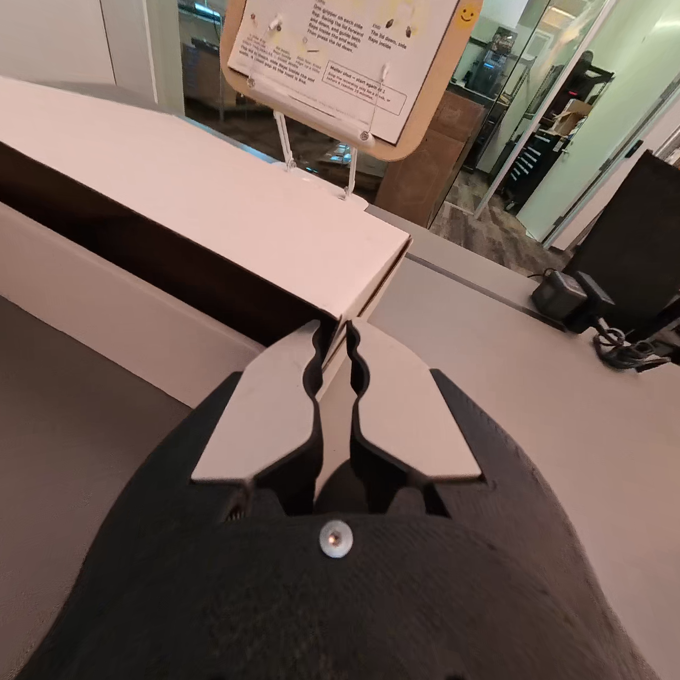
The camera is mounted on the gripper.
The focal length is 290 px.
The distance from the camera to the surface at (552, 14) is 3.5 m.
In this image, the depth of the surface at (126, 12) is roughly 2.3 m.
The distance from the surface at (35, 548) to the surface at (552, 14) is 5.9 m.
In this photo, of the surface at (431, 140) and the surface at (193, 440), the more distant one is the surface at (431, 140).
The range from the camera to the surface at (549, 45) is 3.6 m.
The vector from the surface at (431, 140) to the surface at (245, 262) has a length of 2.8 m.
